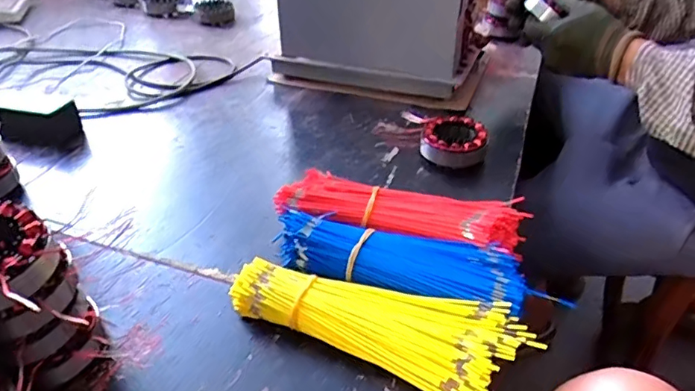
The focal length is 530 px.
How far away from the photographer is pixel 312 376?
45.4 cm

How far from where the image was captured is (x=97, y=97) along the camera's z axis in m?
0.89

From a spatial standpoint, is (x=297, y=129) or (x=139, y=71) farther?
(x=139, y=71)

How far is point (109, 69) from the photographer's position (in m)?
0.97

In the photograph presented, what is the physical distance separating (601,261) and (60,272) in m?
0.69

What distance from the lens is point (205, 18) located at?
3.743 ft

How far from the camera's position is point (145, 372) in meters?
0.46

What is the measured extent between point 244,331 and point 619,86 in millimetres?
604

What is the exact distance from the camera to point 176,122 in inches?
32.51

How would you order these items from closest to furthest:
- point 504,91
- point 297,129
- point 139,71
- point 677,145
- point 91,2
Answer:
point 677,145, point 297,129, point 504,91, point 139,71, point 91,2

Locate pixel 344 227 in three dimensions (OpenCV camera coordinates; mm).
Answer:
(-3, 33, 543)

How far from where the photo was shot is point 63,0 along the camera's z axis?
50.43 inches

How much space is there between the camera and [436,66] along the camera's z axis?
0.80 m

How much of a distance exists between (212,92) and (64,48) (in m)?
0.40

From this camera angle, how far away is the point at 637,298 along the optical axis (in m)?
1.10

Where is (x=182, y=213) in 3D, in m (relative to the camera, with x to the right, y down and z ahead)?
(-0.199, 0.022, 0.639)

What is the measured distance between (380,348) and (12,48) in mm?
991

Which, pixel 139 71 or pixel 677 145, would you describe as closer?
pixel 677 145

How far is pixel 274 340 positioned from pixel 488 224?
0.24 meters

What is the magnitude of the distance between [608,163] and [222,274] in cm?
67.1

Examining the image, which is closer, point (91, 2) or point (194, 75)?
point (194, 75)

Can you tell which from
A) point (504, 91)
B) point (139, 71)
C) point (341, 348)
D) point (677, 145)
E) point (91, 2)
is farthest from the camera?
point (91, 2)

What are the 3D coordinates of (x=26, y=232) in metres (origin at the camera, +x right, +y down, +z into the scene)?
(-0.233, 0.027, 0.385)
